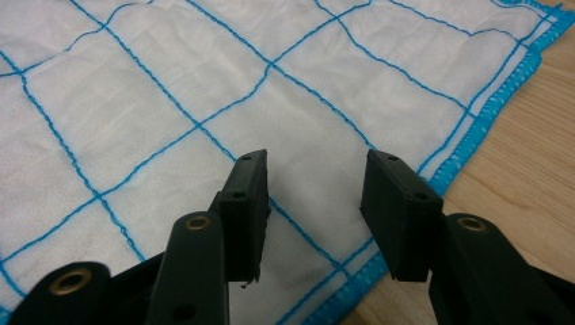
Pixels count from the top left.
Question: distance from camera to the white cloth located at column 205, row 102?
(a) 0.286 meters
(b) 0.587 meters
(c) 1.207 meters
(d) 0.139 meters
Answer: d

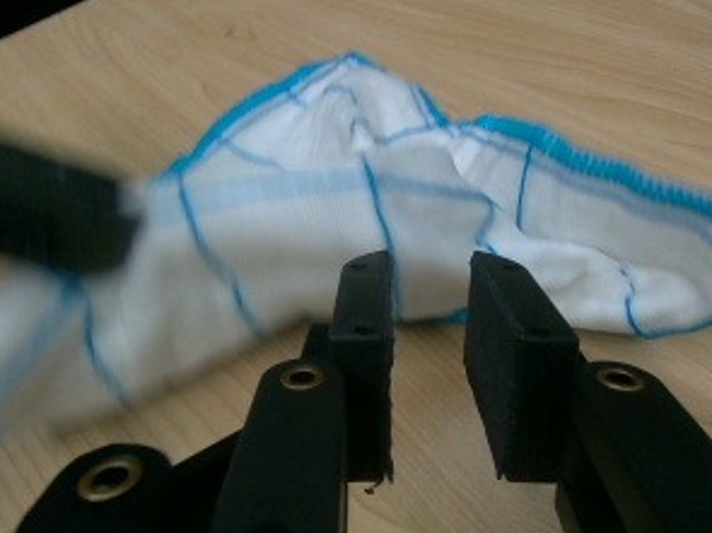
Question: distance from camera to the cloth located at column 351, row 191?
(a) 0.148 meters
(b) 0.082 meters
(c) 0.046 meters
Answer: a

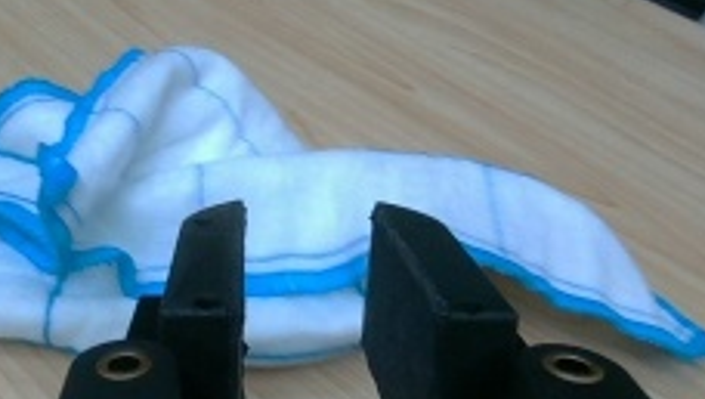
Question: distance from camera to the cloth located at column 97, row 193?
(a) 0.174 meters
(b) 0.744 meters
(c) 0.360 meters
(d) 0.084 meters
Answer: a

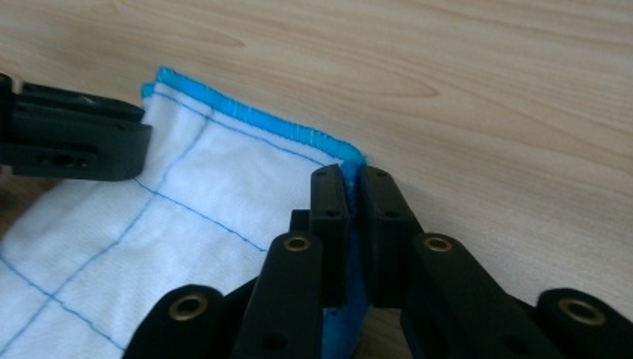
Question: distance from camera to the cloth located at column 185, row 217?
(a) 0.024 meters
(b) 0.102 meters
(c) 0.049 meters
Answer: b

